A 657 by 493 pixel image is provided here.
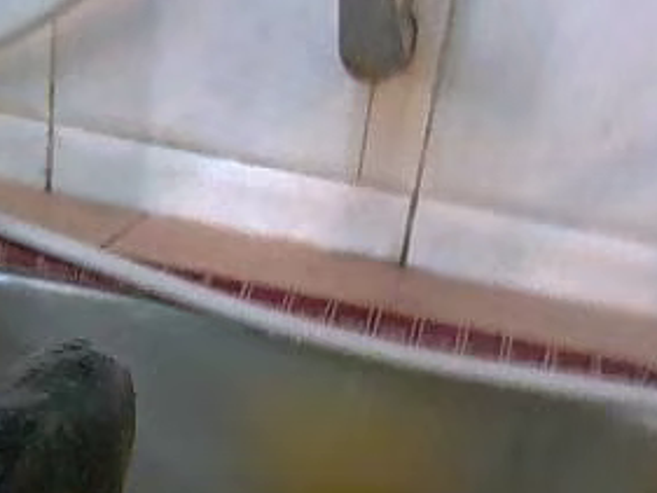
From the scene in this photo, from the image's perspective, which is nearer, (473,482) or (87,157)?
(473,482)

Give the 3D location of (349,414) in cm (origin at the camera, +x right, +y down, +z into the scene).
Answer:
(0.9, 7.2, 39.4)

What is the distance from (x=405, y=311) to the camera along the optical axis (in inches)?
16.38

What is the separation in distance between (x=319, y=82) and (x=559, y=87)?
0.366 ft

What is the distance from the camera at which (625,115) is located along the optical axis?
1.415 feet

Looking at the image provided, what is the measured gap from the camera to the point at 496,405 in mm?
380

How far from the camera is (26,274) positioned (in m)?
0.408

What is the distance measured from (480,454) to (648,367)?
0.080m

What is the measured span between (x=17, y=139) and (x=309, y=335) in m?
0.204

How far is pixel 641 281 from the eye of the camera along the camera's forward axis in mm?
449

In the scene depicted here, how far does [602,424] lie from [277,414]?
135 millimetres

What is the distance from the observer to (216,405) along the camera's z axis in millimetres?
404

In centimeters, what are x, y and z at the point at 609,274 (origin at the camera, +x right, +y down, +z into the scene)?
(13.5, 1.4, 45.1)

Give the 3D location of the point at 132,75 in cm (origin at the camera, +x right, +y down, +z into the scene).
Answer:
(-9.6, -8.2, 46.8)

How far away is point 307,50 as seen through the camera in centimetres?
44.9

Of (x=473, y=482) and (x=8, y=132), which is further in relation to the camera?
(x=8, y=132)

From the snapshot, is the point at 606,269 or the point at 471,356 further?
the point at 606,269

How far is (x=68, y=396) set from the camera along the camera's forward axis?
8.2 centimetres

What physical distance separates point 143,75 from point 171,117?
24mm

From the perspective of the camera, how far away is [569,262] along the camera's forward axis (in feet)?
1.486

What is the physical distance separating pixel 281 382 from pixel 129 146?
15.7 centimetres
